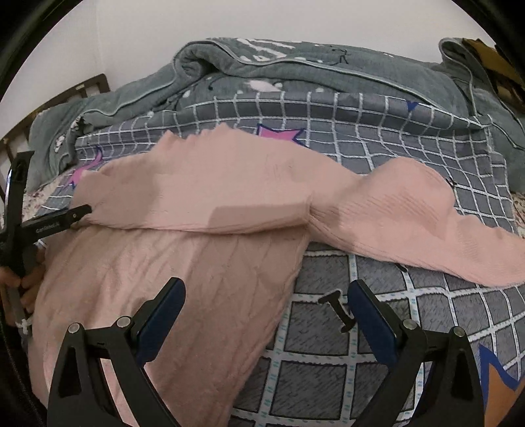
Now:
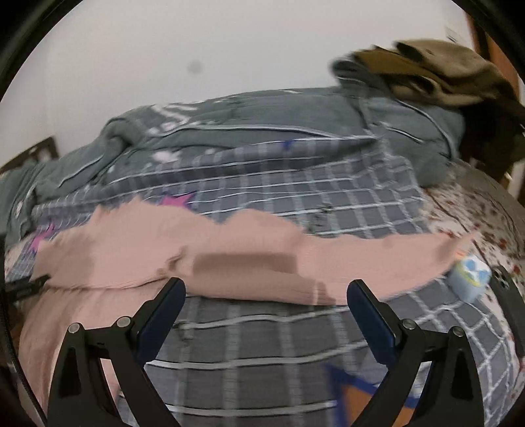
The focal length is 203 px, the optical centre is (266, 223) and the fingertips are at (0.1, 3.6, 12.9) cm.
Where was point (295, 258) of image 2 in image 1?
[446, 227]
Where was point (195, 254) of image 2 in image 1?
[331, 200]
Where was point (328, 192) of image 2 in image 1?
[448, 166]
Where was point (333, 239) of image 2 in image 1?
[464, 216]
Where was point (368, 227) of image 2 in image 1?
[481, 213]
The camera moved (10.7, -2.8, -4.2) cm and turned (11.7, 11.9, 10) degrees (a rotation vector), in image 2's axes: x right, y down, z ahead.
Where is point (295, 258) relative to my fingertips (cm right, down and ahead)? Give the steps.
Same point in image 1: (446, 227)
Lens distortion: too large to triangulate
Depth by eye ≈ 20.0 cm
Right of the camera = (x - centre x) * depth / focal length = (295 - 266) * 20.0 / 203 = 2.9 cm
Down from the camera = (y - centre y) * depth / focal length = (258 - 223) * 20.0 / 203 = 3.4 cm
From the fingertips = (right, down, depth) - fingertips = (2.9, 3.4, 20.0) - (0.1, 3.6, 12.9) = (2.8, -0.2, 7.1) cm
Between the fingers? no
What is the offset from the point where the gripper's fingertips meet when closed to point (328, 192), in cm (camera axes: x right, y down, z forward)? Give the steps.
Same point in image 1: (448, 166)
Lens distortion: too large to triangulate
Depth by eye ≈ 31.1 cm
Right of the camera ≈ 9.9 cm
Down from the camera ≈ -5.0 cm
From the fingertips = (right, down, depth) - fingertips = (9.9, -5.0, 31.1) - (0.1, 3.6, 12.9) = (9.8, -8.6, 18.2) cm
Between the fingers? no
